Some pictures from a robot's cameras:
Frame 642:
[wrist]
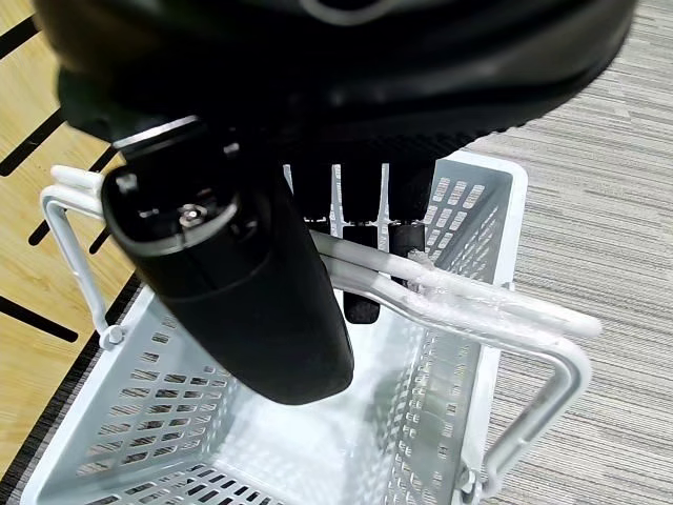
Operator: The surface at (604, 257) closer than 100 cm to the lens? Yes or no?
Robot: Yes.
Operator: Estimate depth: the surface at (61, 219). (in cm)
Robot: The depth is 17.1 cm.
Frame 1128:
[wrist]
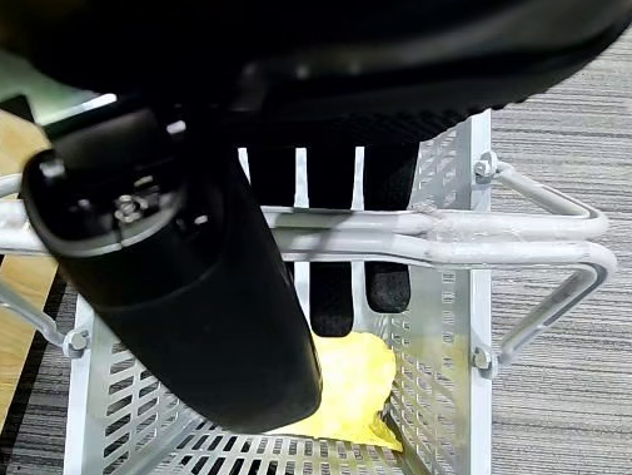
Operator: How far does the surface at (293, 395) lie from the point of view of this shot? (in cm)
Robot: 9.7 cm from the camera.
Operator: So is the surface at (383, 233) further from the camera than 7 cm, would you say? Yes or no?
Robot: Yes.
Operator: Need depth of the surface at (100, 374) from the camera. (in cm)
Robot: About 25.3 cm from the camera.
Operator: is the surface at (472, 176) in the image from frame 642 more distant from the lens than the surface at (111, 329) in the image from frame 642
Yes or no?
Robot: Yes.
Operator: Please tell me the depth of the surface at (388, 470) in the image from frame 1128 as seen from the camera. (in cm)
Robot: I'd say 30.5 cm.
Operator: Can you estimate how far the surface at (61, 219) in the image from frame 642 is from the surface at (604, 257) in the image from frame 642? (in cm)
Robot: I'd say 91.4 cm.
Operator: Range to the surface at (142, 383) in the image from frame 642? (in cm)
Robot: Approximately 26.4 cm.
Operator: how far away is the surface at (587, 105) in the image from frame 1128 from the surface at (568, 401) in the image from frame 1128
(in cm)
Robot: Close to 60.5 cm.
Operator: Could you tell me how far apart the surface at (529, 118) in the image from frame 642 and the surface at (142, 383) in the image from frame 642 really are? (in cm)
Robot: The distance is about 31.1 cm.
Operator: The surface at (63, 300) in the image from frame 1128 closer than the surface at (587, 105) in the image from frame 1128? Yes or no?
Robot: Yes.
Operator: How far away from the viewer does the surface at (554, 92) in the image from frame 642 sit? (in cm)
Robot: Maybe 5.2 cm.
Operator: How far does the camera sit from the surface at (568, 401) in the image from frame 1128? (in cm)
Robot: Estimated at 55.9 cm.
